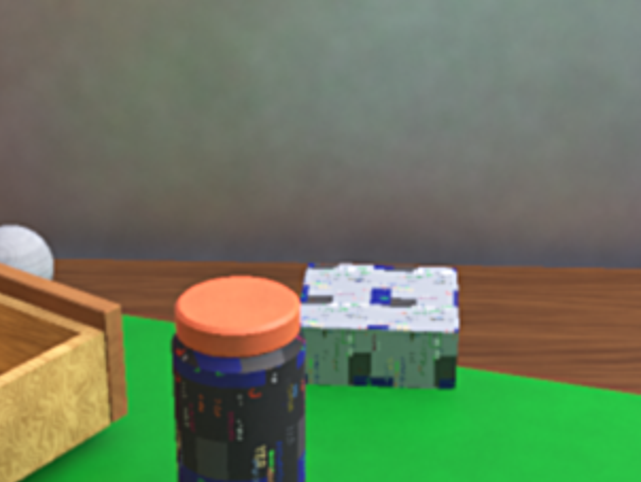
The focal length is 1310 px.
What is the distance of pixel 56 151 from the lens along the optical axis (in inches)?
38.44

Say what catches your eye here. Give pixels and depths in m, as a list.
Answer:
- box [380, 325]: 0.792 m
- jar [240, 423]: 0.599 m

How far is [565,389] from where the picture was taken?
2.633 ft

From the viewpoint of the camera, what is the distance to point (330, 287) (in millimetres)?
842

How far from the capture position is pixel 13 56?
0.95m
